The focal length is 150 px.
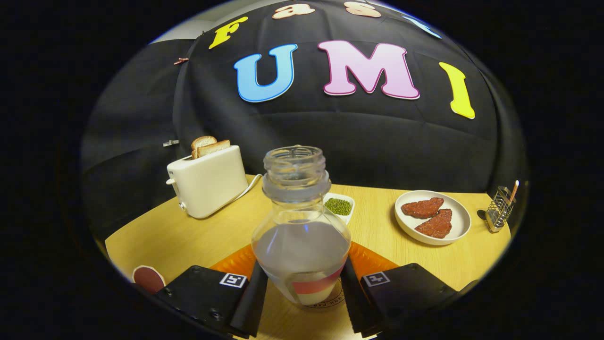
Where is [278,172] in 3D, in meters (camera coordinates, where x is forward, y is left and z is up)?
(0.076, 0.014, 0.002)

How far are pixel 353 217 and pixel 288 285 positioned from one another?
8.83 inches

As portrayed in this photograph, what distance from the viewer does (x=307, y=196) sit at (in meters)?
0.078

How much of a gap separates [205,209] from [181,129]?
86.6 cm

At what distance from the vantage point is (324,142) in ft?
1.740

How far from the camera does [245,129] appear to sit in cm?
60.9

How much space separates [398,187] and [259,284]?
0.569 m

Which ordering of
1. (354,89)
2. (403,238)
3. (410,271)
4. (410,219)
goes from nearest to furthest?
(410,271), (403,238), (410,219), (354,89)

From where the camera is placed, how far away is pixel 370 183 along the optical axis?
0.532 meters

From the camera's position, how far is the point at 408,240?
20.1 cm

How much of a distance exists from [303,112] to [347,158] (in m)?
0.248

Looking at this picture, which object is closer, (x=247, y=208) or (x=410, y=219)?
(x=410, y=219)

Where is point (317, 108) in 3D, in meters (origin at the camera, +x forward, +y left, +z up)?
(0.488, -0.043, 0.269)

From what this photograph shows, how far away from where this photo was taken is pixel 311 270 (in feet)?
0.249

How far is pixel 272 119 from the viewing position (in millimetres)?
555

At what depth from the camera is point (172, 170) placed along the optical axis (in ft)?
0.874

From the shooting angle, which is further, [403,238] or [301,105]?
[301,105]
